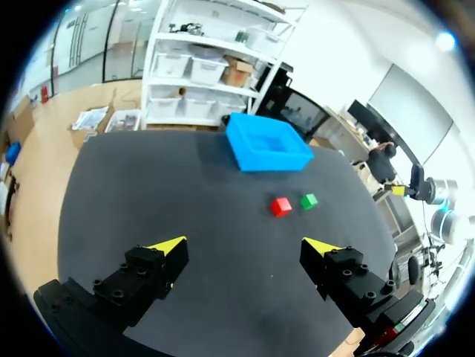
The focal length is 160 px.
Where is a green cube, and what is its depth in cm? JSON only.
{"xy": [309, 201], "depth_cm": 37.0}
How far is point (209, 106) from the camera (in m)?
1.37
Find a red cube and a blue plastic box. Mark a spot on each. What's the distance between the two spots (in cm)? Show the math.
Red cube: at (280, 207), depth: about 31.8 cm
Blue plastic box: at (266, 144), depth: about 49.7 cm
Offset in the image plane: about 17.5 cm
Depth offset = 49.7 - 31.8 = 17.9 cm
Straight-line distance = sqrt(offset in the image plane^2 + depth offset^2) = sqrt(17.5^2 + 17.9^2) = 25.0 cm
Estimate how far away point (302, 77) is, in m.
1.89
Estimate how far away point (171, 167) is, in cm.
30.4
